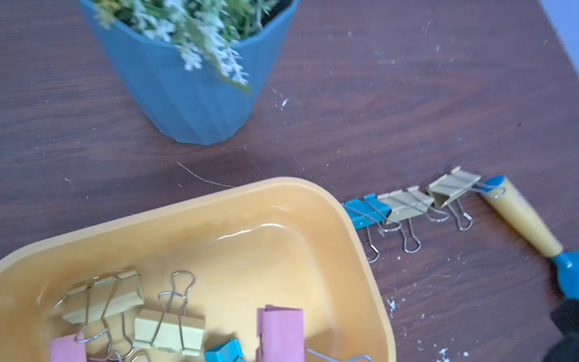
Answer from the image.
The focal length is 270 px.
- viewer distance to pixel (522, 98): 417 millimeters
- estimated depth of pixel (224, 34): 139 millimeters
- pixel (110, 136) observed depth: 234 millimeters
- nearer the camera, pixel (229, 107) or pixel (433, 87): Pixel (229, 107)
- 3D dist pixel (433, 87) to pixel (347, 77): 115 millimeters
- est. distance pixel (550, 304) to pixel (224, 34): 409 millimeters
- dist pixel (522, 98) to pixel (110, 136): 505 millimeters
